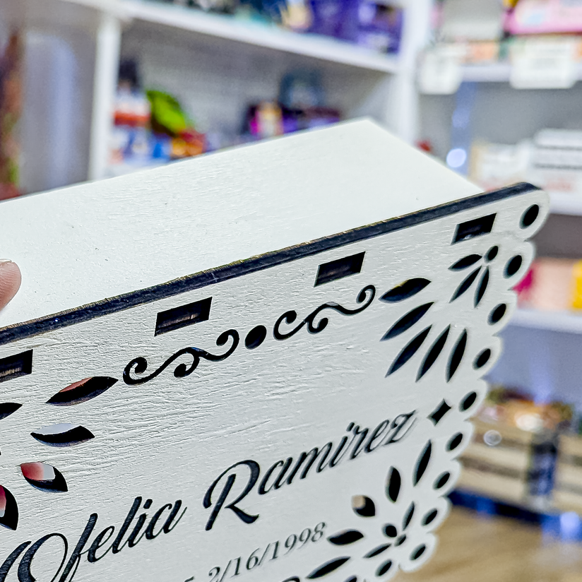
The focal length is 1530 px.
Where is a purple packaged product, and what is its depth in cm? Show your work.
Location: (357, 20)
Opposite edges: (311, 7), (401, 32)
Apparent size = √((401 - 311)² + (32 - 7)²) = 93 px
Real size ≈ 22.2 cm
Depth = focal length × real size / apparent size = 1530 × 22.2 / 93 = 365.2 cm
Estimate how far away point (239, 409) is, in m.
1.014
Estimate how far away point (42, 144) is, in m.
2.469
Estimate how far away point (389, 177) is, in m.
1.026
